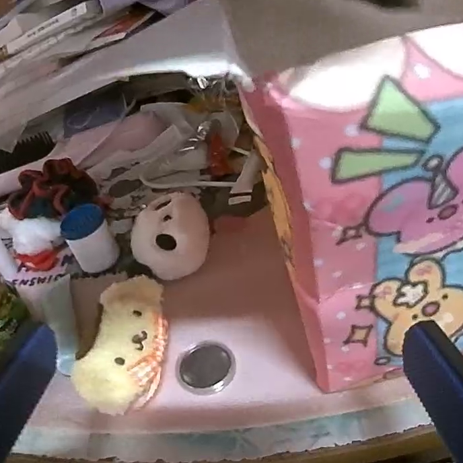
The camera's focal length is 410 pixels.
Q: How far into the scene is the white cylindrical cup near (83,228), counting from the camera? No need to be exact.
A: 24 cm
